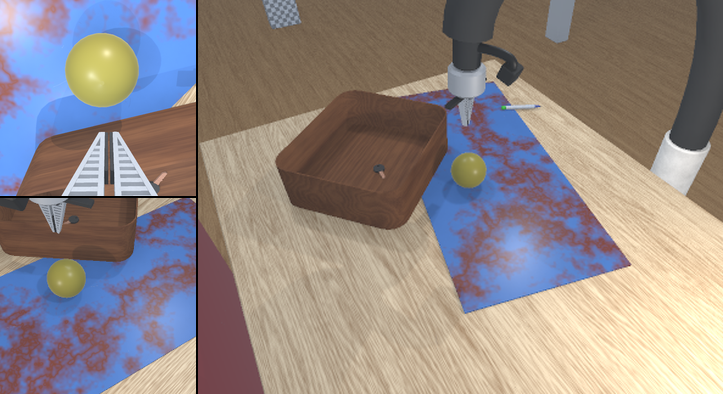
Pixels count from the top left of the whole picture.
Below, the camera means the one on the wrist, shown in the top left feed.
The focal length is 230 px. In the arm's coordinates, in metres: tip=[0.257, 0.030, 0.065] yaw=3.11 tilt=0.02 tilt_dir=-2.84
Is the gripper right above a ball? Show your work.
Ball: pixel (102, 69)
Going straight down, the gripper lands at: (106, 89)
Gap right in the picture ≈ -0.004 m
Gap up in the picture ≈ 0.016 m
Picture right, in the arm's axes = (cos(yaw), sin(yaw)) = (cos(3.11), sin(3.11)) = (-1.000, 0.032)
Picture up, in the arm's axes = (-sin(yaw), cos(yaw)) = (-0.032, -1.000)
Move = gap right × picture right + gap up × picture up = -0.004 × (-1.000, 0.032) + 0.016 × (-0.032, -1.000) = (0.003, -0.016) m
Goal = tip + move = (0.257, 0.030) + (0.003, -0.016) = (0.260, 0.014) m
Length of the move = √(0.003² + (-0.016)²) = 0.016 m
Lined up (within 0.02 m)? 0.016 < 0.02, so yes
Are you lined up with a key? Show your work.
Key: pixel (157, 181)
Going straight down, the gripper lands at: (106, 89)
Gap right in the picture ≈ 0.066 m
Gap up in the picture ≈ -0.152 m
Picture right, in the arm's axes = (cos(yaw), sin(yaw)) = (cos(3.11), sin(3.11)) = (-1.000, 0.032)
Picture up, in the arm's axes = (-sin(yaw), cos(yaw)) = (-0.032, -1.000)
Move = gap right × picture right + gap up × picture up = 0.066 × (-1.000, 0.032) + (-0.152) × (-0.032, -1.000) = (-0.061, 0.154) m
Goal = tip + move = (0.257, 0.030) + (-0.061, 0.154) = (0.196, 0.184) m
Length of the move = √((-0.061)² + 0.154²) = 0.166 m
Lined up (within 0.02 m)? 0.166 ≥ 0.02, so no
